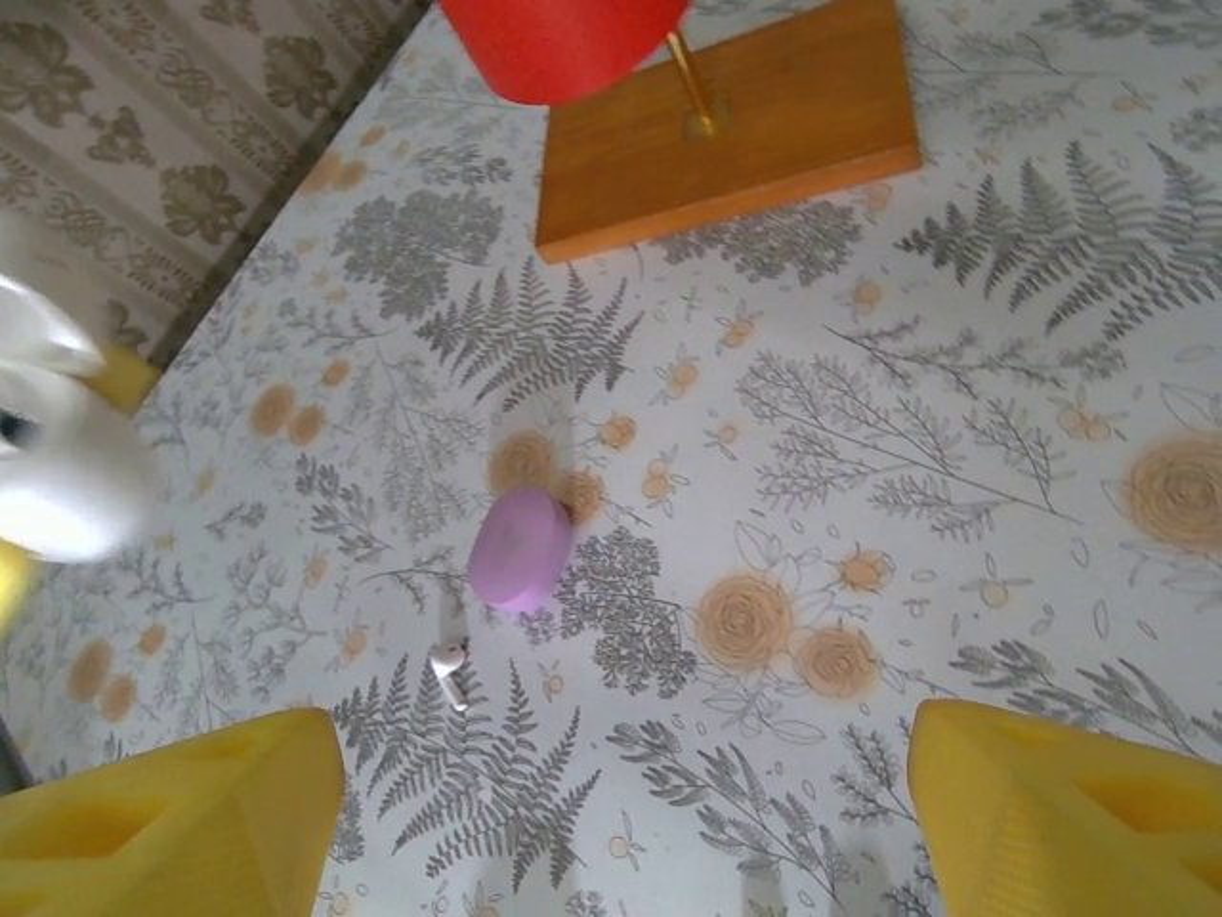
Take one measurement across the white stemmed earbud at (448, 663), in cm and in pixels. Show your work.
Real size ≈ 2.5 cm
Endpoints: (448, 644), (448, 698)
Apparent size = 698 - 644 = 54 px
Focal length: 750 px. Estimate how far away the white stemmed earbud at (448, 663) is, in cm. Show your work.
Depth = focal length * real size / apparent size = 750 * 2.5 / 54 = 34.7 cm
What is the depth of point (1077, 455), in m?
0.29
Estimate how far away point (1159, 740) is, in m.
0.24
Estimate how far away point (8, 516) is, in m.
0.10
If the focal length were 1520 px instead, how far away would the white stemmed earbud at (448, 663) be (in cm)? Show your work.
Depth = focal length * real size / apparent size = 1520 * 2.5 / 54 = 70.4 cm
